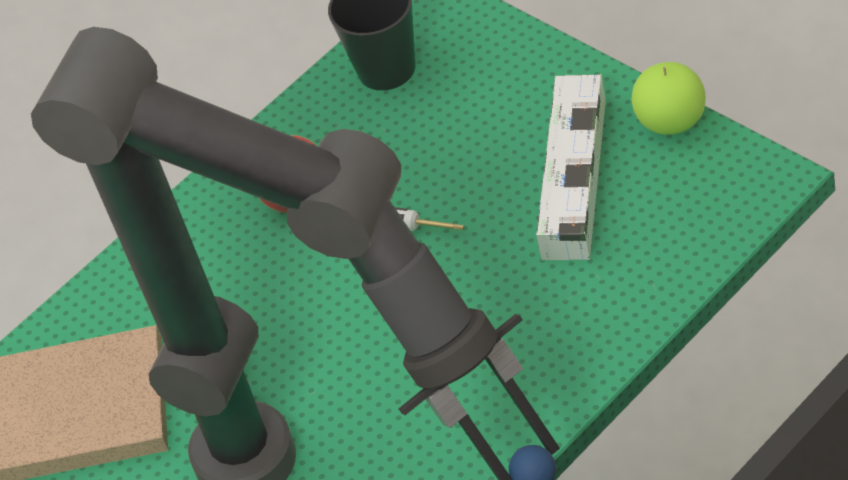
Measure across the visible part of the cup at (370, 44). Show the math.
Real span ≈ 7.0 cm
Opposite edges: (343, 46), (413, 42)
Apparent span = √((413 - 343)² + (46 - 42)²) = 70 px
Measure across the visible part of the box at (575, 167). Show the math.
Real span ≈ 5.0 cm
Opposite edges: (545, 164), (598, 170)
Apparent span = √((598 - 545)² + (170 - 164)²) = 53 px
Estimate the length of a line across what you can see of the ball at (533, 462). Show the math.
Real span ≈ 3.8 cm
Opposite edges: (509, 462), (555, 462)
Apparent span = 555 - 509 = 46 px
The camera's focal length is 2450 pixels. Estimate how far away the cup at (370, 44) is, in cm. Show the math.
Distance = focal length · real span / apparent span = 2450 · 7.0 / 70 = 245.0 cm
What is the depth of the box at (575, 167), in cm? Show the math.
Distance = focal length · real span / apparent span = 2450 · 5.0 / 53 = 231.1 cm
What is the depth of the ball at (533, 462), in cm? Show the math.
Distance = focal length · real span / apparent span = 2450 · 3.8 / 46 = 202.4 cm
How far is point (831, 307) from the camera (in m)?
3.141
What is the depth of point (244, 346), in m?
2.065
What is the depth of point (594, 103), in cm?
235.1
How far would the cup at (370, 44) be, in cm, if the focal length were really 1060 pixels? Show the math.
Distance = focal length · real span / apparent span = 1060 · 7.0 / 70 = 106.0 cm
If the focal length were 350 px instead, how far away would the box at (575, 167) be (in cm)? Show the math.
Distance = focal length · real span / apparent span = 350 · 5.0 / 53 = 33.0 cm
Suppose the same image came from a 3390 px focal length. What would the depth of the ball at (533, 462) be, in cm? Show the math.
Distance = focal length · real span / apparent span = 3390 · 3.8 / 46 = 280.0 cm
